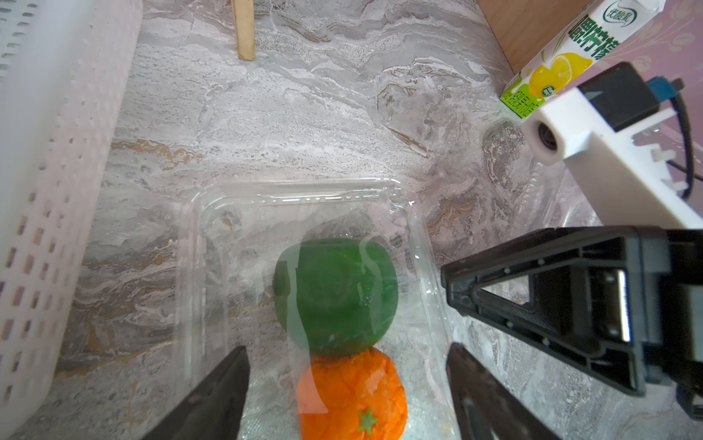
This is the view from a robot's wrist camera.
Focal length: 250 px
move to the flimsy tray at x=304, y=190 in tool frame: 3.7 centimetres left, then 1.3 centimetres up, then 13.1 centimetres forward
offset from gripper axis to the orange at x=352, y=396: 0.2 centimetres right, then 5.6 centimetres down
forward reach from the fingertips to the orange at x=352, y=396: 1.7 centimetres
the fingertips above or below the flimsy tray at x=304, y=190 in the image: below
